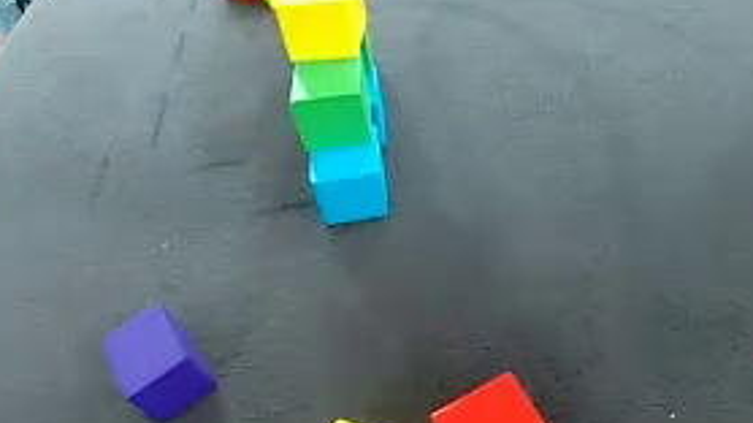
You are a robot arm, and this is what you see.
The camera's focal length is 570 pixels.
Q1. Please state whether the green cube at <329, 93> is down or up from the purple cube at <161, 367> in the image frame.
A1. up

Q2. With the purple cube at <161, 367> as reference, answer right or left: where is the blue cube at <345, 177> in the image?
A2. right

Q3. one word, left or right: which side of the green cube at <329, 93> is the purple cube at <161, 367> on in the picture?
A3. left

